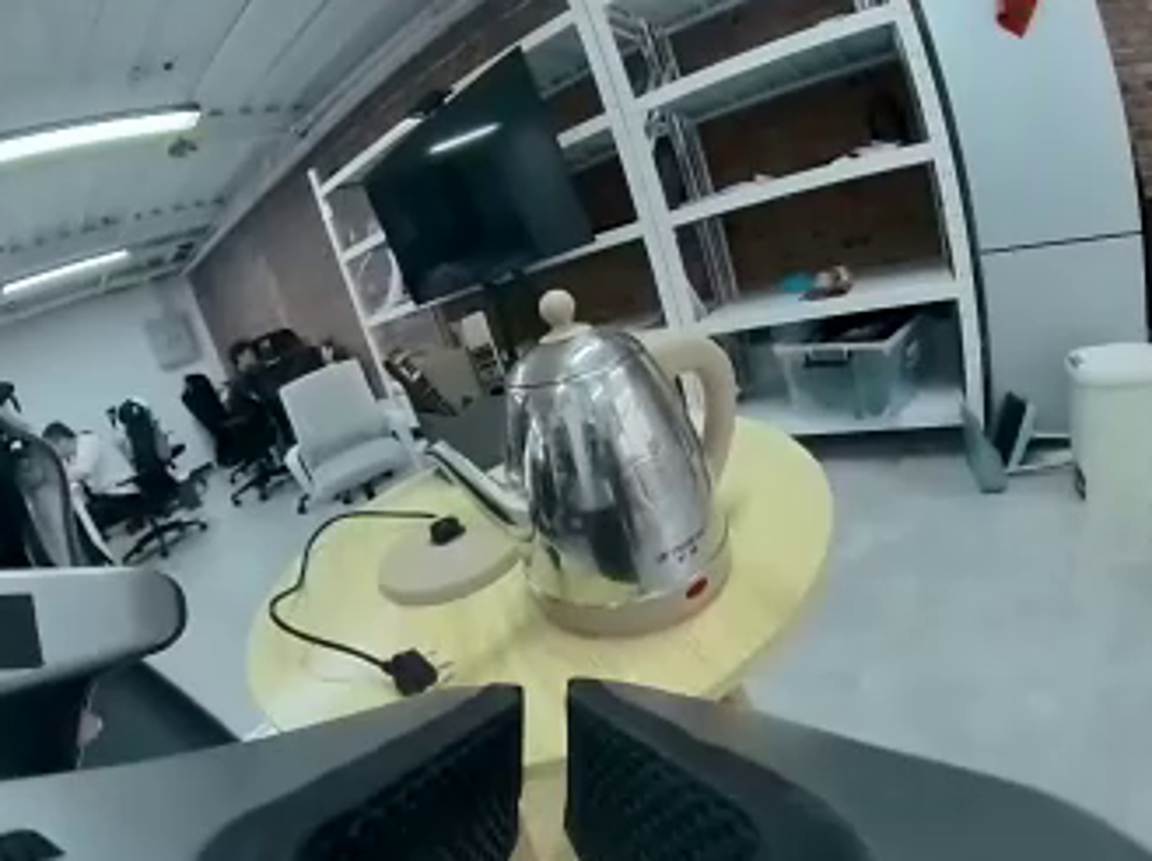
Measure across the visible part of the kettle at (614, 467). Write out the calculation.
Actual span ~ 22.7 cm
Endpoints: (529, 586), (705, 342)
Apparent span = sqrt((705 - 529)**2 + (586 - 342)**2) = 301 px
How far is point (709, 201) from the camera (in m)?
1.692
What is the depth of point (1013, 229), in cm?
119.7
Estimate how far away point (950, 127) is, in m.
1.225
